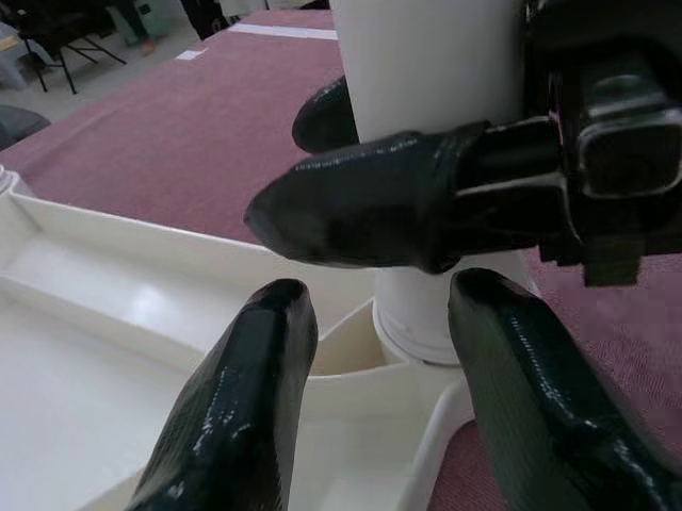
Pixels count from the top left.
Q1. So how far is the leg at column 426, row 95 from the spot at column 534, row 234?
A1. 33 millimetres

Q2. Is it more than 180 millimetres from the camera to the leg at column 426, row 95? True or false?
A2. false

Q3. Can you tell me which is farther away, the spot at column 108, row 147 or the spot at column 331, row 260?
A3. the spot at column 108, row 147

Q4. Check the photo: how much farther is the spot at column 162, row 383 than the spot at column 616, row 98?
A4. 150 millimetres

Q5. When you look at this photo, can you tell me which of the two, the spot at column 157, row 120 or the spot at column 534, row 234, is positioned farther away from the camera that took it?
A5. the spot at column 157, row 120

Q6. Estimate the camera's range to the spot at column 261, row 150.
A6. 351 millimetres

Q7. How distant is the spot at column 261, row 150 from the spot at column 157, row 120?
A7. 179 millimetres

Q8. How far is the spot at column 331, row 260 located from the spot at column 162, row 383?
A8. 164 millimetres

